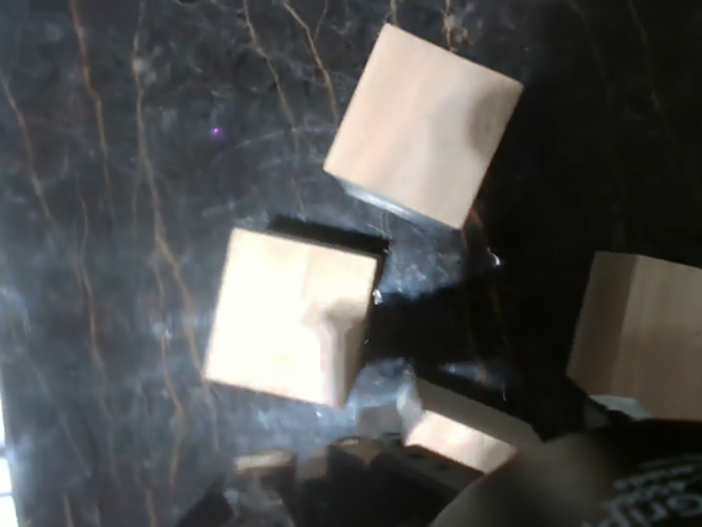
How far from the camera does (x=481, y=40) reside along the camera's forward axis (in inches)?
12.09

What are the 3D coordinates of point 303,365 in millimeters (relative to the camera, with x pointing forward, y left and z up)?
(258, 18, -40)

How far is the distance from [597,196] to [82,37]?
0.253 m

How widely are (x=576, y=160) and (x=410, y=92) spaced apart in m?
0.100

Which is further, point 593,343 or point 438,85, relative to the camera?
point 593,343

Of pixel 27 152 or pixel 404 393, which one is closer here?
pixel 404 393

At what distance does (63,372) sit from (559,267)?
242mm

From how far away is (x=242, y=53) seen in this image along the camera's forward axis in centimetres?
31.4

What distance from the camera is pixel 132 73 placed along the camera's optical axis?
0.318 m

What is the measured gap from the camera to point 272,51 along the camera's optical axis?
31.3 centimetres

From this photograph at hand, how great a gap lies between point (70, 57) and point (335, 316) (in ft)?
0.600

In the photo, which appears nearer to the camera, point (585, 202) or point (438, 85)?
point (438, 85)

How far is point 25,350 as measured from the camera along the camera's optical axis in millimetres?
326

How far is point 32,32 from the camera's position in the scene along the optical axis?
0.320 meters

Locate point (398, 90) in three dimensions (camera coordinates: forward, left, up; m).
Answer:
(0.254, -0.018, 0.066)

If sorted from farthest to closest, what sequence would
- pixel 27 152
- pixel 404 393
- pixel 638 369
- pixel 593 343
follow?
pixel 27 152 > pixel 404 393 > pixel 593 343 > pixel 638 369

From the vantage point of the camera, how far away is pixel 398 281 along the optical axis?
31.4cm

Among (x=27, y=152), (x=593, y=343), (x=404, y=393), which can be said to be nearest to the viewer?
(x=593, y=343)

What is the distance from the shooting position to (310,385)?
25.8 cm

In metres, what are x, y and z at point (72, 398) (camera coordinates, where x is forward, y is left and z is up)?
(0.326, 0.134, -0.065)

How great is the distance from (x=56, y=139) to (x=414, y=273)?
0.181 metres

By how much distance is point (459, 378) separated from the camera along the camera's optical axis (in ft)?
1.028
